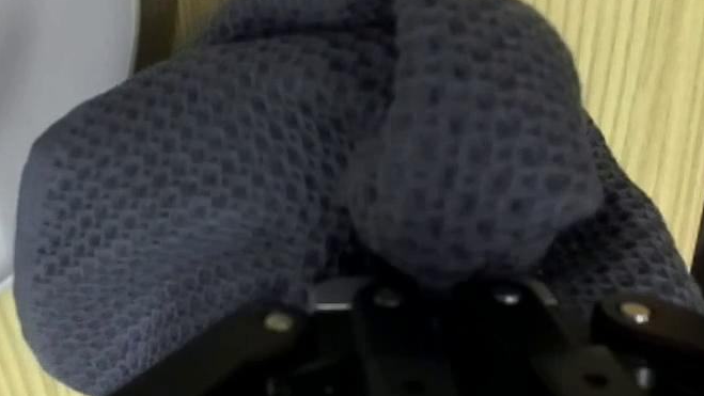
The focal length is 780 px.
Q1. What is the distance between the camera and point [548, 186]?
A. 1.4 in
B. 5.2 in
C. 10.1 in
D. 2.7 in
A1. B

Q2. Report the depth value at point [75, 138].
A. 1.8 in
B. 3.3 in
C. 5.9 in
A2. C

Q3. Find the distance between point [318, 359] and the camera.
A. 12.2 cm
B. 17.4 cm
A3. A

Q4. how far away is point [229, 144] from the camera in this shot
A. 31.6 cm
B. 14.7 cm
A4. B

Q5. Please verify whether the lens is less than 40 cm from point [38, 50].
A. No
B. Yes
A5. B

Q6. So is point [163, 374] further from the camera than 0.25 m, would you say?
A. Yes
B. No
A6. B

